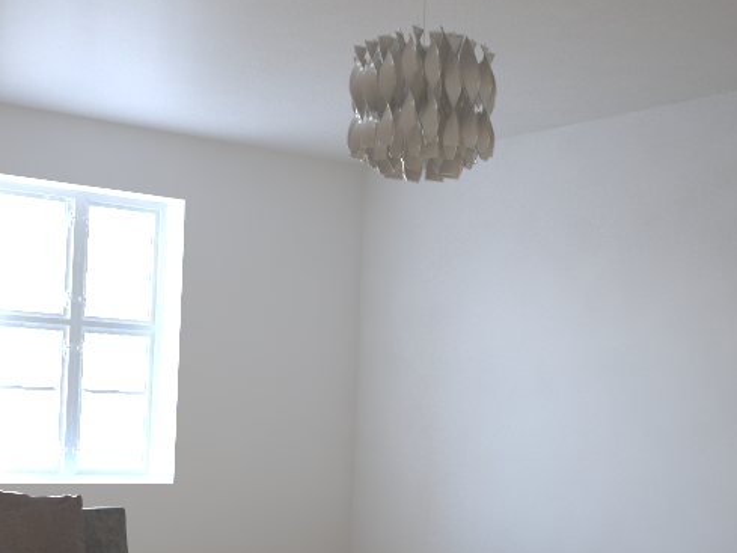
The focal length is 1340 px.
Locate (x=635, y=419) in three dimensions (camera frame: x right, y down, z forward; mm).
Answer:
(1371, 743, 6984)

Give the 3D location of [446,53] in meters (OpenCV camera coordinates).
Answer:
(0.18, -0.52, 3.22)

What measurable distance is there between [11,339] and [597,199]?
11.1ft

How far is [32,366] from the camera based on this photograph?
300 inches

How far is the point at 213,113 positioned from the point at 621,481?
2973mm

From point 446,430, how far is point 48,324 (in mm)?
2455

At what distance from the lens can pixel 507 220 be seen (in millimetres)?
7856

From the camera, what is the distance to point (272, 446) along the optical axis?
8.34m

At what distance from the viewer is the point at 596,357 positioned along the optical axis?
7231mm

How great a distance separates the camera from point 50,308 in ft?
25.3

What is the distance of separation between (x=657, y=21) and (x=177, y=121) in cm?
307

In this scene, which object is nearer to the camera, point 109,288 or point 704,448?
point 704,448

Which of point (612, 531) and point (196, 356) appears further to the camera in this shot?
point (196, 356)

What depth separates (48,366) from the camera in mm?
7685

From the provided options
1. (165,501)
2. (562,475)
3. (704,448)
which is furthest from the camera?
(165,501)

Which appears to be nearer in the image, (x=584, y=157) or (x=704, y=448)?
(x=704, y=448)

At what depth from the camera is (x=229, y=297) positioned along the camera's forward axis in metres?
8.21

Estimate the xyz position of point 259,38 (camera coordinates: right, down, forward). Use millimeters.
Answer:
(-482, -1046, 5964)

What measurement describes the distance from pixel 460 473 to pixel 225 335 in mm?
1657

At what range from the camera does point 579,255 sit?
7.40 meters

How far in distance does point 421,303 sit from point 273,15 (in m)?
3.11

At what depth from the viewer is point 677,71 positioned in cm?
638

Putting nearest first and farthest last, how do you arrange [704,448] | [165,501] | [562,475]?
1. [704,448]
2. [562,475]
3. [165,501]
